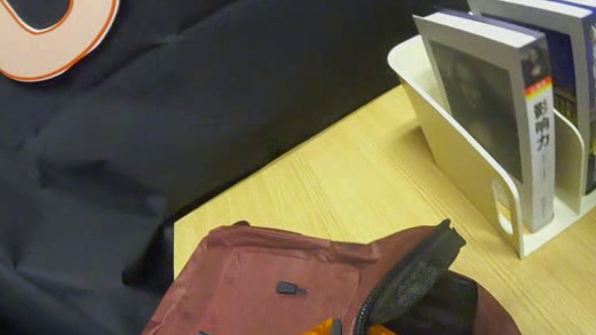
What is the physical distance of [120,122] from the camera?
0.54 m

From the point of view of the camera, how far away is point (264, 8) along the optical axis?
48.7 cm

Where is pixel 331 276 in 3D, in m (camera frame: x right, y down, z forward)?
(0.031, 0.121, 0.342)

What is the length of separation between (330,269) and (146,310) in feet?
1.41

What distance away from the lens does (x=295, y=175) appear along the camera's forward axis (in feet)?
2.11

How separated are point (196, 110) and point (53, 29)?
280 millimetres

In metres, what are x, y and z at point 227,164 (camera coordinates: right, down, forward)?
(-0.131, -0.007, 0.662)

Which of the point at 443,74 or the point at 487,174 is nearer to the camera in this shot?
the point at 487,174

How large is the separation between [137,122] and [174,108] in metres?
0.07

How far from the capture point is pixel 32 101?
465 millimetres

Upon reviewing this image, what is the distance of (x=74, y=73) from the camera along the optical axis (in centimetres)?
46.2

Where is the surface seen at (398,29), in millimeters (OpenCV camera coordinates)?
(168, -273, 573)

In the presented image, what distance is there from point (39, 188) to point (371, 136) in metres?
0.62

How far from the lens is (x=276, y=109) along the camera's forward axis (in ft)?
2.02

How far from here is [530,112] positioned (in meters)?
0.24

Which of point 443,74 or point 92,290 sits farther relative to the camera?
point 92,290

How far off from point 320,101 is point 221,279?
0.39 m

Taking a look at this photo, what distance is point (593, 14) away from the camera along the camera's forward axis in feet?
0.64

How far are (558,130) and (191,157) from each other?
0.56 meters

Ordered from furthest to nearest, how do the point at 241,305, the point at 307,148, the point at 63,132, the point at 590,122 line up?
1. the point at 307,148
2. the point at 63,132
3. the point at 241,305
4. the point at 590,122

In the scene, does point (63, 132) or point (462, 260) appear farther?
point (63, 132)

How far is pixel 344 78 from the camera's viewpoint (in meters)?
0.62

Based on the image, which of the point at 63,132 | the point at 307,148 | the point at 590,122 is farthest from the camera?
the point at 307,148
